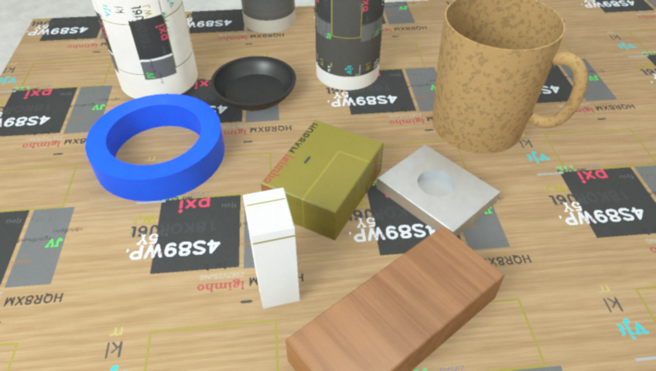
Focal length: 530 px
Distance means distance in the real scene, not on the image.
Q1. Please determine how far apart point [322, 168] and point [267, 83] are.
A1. 16.2 centimetres.

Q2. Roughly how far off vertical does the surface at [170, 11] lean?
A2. 0°.

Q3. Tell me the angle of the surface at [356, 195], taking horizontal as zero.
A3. 90°.

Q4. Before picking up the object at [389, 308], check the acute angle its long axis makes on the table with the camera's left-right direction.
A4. 39°.

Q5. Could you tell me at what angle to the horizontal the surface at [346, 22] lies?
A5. 90°.

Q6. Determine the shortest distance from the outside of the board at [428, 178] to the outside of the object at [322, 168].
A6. 0.5 centimetres.

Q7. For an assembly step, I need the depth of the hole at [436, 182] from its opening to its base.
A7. 0.8 centimetres.

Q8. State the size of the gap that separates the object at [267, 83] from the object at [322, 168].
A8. 5.9 centimetres.

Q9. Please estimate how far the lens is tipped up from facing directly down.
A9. 44°.

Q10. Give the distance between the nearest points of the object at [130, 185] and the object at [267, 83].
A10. 1.9 centimetres.

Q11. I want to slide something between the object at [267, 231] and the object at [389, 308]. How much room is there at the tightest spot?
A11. 2.9 centimetres.

